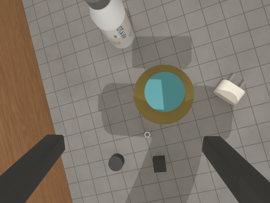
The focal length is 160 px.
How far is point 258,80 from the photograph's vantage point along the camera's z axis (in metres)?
0.257

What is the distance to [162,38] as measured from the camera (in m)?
0.280

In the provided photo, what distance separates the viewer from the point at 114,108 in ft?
0.963

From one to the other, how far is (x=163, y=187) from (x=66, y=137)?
199 millimetres

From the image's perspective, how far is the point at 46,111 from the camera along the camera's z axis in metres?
0.796

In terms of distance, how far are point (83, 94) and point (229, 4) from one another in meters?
0.293

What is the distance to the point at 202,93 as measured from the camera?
270mm

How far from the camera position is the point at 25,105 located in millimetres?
678

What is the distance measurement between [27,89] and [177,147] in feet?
2.347

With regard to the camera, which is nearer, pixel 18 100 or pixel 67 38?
pixel 67 38

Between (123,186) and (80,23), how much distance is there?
1.022ft

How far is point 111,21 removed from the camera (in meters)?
0.199

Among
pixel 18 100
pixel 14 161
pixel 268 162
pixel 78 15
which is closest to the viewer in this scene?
pixel 268 162

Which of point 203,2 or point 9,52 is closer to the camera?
point 203,2

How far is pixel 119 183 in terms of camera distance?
0.292 meters

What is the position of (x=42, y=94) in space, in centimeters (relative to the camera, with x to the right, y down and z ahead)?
(-45.9, -3.3, 80.0)

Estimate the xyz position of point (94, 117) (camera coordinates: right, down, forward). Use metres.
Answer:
(-0.076, 0.029, 0.299)
